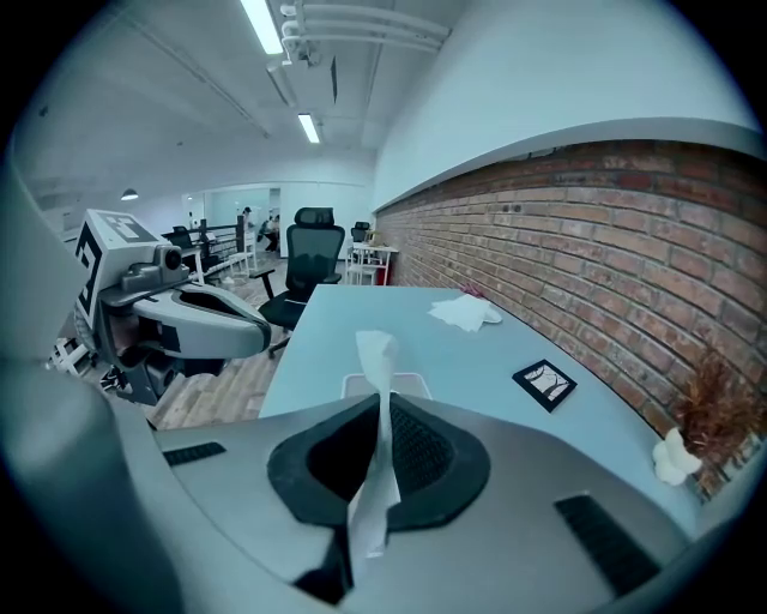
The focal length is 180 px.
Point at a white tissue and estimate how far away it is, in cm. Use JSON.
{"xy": [464, 312], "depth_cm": 60.8}
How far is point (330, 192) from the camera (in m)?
4.13
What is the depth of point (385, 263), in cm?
262.7
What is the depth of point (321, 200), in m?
4.19
